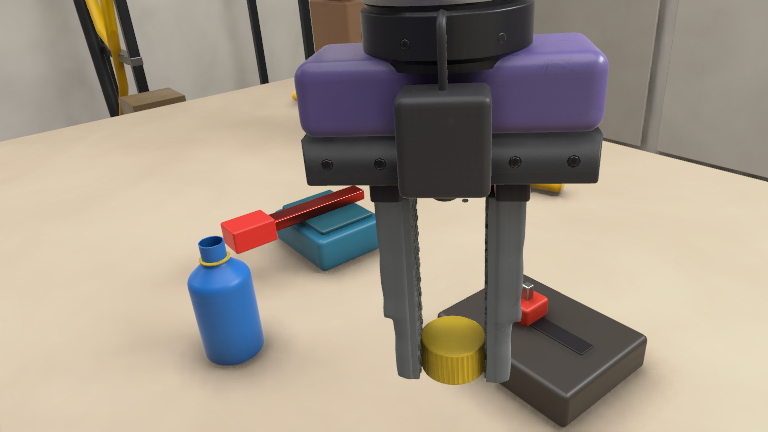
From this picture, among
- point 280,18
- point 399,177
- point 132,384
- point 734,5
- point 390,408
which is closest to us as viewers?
point 399,177

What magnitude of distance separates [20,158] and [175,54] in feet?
5.21

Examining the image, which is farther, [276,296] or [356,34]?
[356,34]

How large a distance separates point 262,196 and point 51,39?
1987 mm

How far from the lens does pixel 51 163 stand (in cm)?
127.4

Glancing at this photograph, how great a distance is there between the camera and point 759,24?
214.7 centimetres

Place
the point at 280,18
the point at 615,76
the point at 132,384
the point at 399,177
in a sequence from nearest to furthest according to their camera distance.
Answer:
the point at 399,177 → the point at 132,384 → the point at 615,76 → the point at 280,18

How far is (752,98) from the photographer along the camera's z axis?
2.25 m

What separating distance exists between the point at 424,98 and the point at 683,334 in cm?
55.6

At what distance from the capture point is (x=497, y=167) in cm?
21.2

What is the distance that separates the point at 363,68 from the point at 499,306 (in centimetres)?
12.0

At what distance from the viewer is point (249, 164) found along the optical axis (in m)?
1.18

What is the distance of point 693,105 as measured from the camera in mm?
2439

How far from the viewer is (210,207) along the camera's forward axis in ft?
3.28

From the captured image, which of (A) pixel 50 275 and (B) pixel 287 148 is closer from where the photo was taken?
(A) pixel 50 275

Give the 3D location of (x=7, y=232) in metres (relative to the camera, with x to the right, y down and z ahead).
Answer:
(-0.637, 0.028, 0.965)

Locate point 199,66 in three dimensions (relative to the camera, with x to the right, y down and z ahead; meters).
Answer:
(-0.921, -0.747, 2.848)

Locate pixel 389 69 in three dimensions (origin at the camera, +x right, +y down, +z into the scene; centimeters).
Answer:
(0.2, -5.2, 20.1)

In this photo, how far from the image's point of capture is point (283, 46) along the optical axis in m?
3.08

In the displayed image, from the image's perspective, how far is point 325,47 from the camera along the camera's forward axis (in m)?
0.23

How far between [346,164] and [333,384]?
1.353 feet

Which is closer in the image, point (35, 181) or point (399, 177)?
point (399, 177)

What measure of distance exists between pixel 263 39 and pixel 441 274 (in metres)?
2.56
